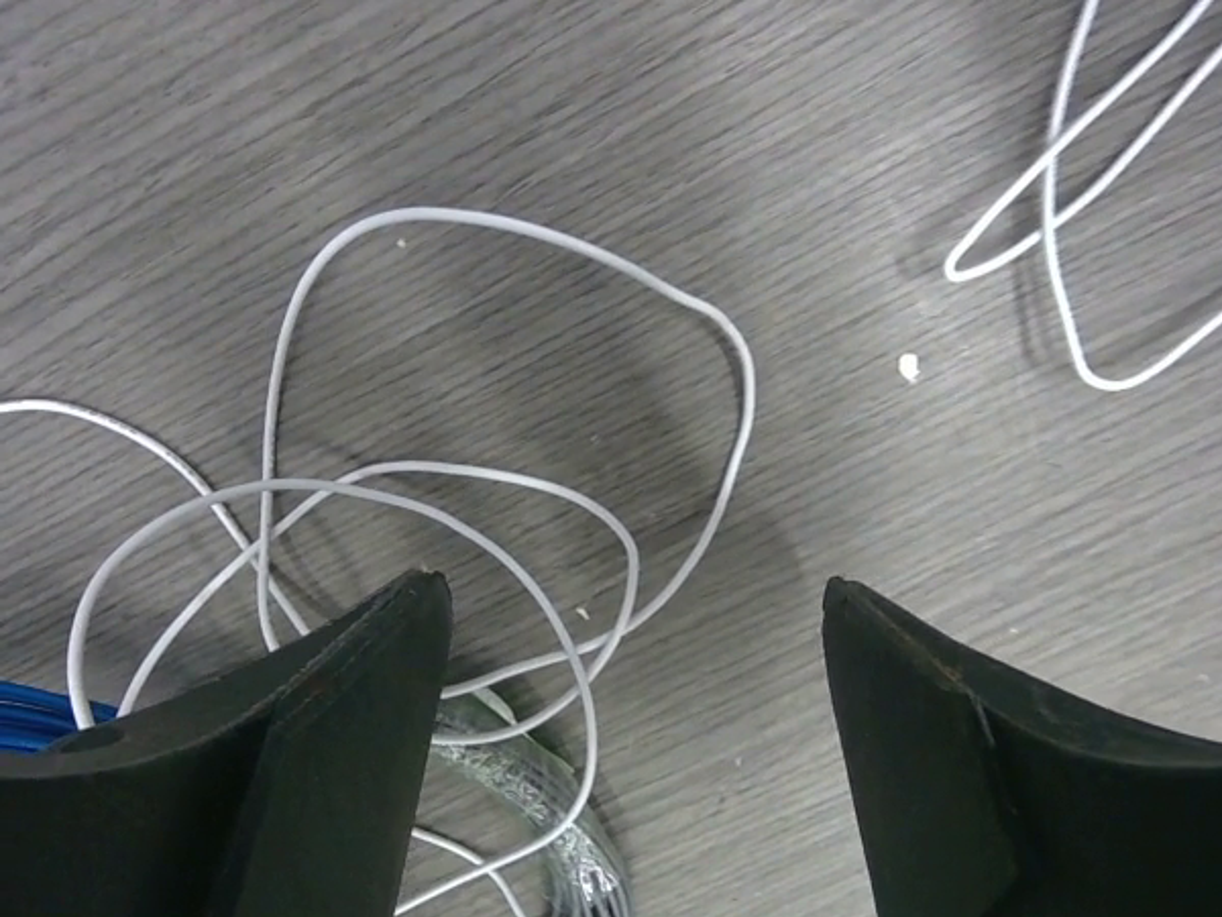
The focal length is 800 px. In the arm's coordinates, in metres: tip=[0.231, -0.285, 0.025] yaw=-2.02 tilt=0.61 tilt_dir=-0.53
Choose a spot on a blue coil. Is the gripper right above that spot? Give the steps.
Blue coil: pixel (31, 714)
Going straight down, the gripper lands at: (633, 571)
Error right in the image ≈ -0.107 m
Error up in the image ≈ -0.017 m
Image right, in the arm's axes = (cos(yaw), sin(yaw)) = (cos(-2.02), sin(-2.02)) = (-0.434, -0.901)
Image up, in the arm's axes = (-sin(yaw), cos(yaw)) = (0.901, -0.434)
Move = error right × image right + error up × image up = -0.107 × (-0.434, -0.901) + (-0.017) × (0.901, -0.434) = (0.031, 0.104) m
Goal = tip + move = (0.231, -0.285) + (0.031, 0.104) = (0.262, -0.181) m
Length of the move = √(0.031² + 0.104²) = 0.109 m
Lined up (within 0.02 m)? 0.109 ≥ 0.02, so no
